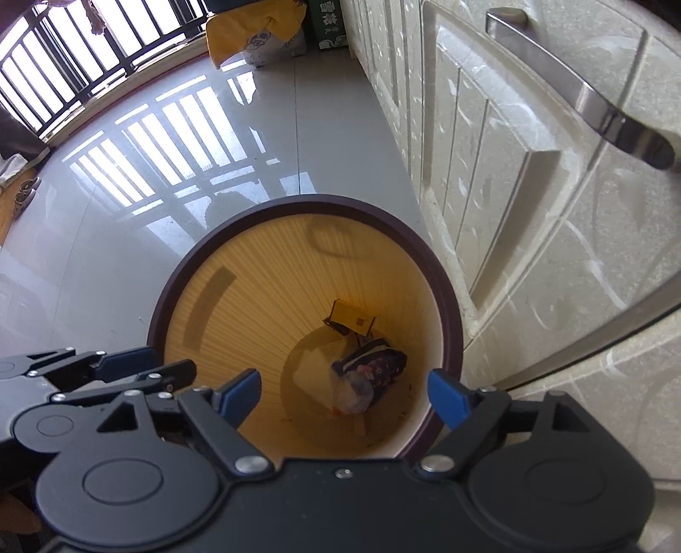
Q: From this vantage point, how far off is the spot at pixel (258, 296)? Use centimetres. A rough figure will do. Digits only.
A: 34
Q: Which of these is closer to the viewer: the spot at pixel (79, 319) or the spot at pixel (473, 221)?
A: spot at pixel (473, 221)
Q: Does the spot at pixel (579, 132) appear deeper in the image than the spot at pixel (298, 96)?
A: No.
Q: Is the spot at pixel (476, 452) or the spot at pixel (449, 366) the nearer one?
A: spot at pixel (476, 452)
Q: What distance separates the spot at pixel (579, 132) from the spot at pixel (473, 221)? Use centimetres. A rough figure will do. Digits only.
A: 16
